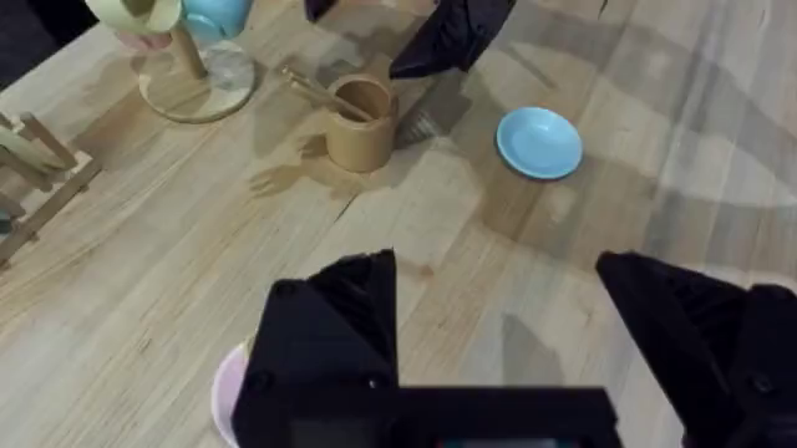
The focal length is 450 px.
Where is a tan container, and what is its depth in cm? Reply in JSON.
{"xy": [358, 138], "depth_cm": 35.1}
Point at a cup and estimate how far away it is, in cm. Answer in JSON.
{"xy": [219, 26], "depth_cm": 33.4}
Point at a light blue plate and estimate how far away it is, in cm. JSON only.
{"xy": [538, 138], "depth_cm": 42.2}
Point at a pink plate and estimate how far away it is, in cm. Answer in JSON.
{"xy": [231, 372], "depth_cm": 30.0}
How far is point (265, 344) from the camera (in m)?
0.120
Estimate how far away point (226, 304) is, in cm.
33.0
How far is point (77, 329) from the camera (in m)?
0.313
